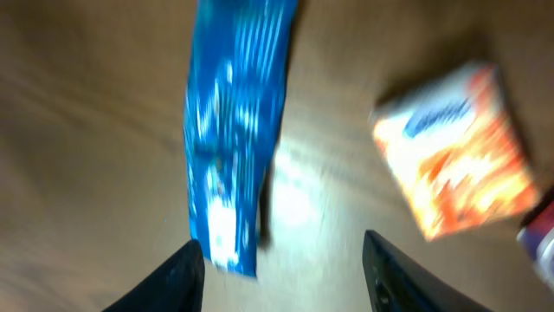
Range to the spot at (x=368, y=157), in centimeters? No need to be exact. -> 17 centimeters
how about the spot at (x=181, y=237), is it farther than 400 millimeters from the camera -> no
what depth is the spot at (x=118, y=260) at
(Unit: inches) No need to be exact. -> 11 inches
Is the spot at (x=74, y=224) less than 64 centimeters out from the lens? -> yes
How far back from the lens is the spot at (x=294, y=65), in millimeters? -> 159 millimeters
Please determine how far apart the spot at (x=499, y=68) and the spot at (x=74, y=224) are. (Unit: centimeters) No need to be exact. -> 35 centimeters
